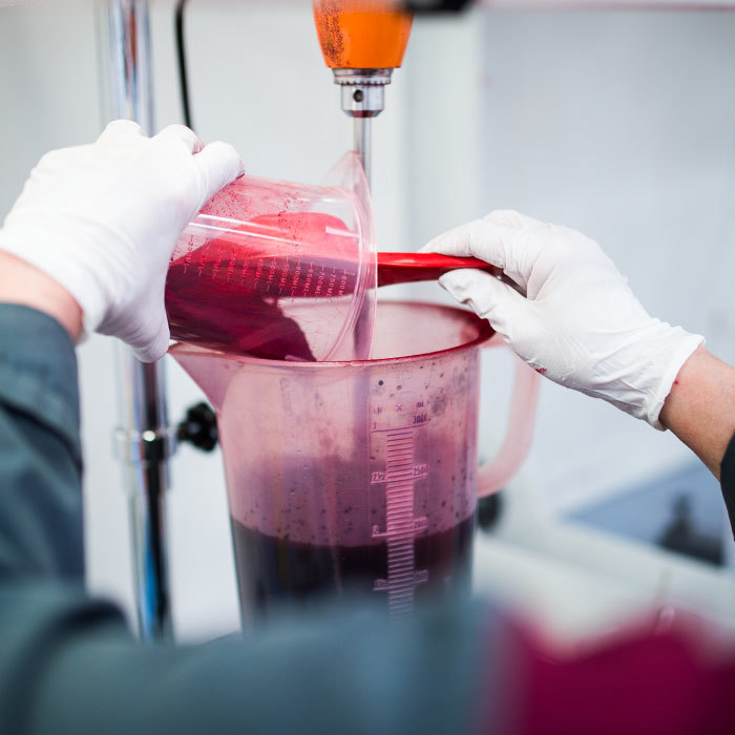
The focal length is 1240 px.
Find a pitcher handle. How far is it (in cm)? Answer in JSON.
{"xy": [515, 427], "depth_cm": 80.2}
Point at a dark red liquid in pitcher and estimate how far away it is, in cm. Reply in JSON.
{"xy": [344, 566], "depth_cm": 70.4}
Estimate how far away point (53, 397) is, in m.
0.536
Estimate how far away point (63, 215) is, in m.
0.606
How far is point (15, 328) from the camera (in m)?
0.543
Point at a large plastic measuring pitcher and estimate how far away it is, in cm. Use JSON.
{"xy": [360, 460], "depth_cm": 69.4}
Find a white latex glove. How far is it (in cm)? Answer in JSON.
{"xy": [567, 311], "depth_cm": 73.3}
